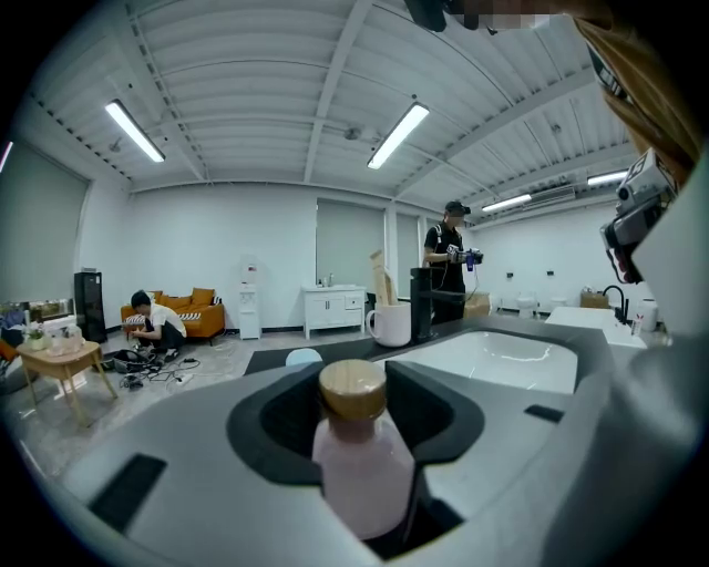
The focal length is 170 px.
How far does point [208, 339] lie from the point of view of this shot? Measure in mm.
It's roughly 1837 millimetres from the lens.

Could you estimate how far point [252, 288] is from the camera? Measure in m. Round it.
Somewhere near 2.24 metres.

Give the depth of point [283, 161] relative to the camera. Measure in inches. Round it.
About 86 inches from the camera.

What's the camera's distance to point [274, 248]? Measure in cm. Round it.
It's about 261 centimetres away.

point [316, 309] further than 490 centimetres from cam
no

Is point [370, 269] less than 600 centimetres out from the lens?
yes

